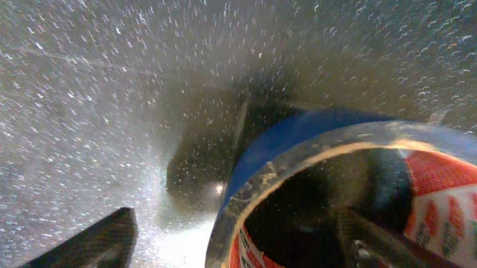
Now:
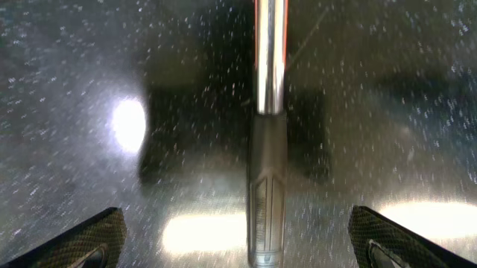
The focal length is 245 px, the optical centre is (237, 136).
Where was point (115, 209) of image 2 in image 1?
on the gripper
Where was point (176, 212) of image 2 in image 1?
out of view
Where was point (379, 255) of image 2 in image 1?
on the gripper
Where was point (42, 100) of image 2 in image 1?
out of view
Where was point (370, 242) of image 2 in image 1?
on the gripper
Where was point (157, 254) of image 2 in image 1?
out of view
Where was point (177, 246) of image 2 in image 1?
out of view
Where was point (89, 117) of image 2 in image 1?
out of view
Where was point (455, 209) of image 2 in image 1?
out of view
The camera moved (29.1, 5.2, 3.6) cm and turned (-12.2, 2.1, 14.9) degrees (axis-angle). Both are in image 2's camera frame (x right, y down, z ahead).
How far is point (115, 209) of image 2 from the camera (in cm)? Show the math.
Match in image 1: it moves with the camera, so can't triangulate
Depth by eye ≈ 9.3 cm
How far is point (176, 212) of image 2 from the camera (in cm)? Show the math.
Match in image 1: out of view, so can't triangulate
Depth by eye ≈ 12.1 cm
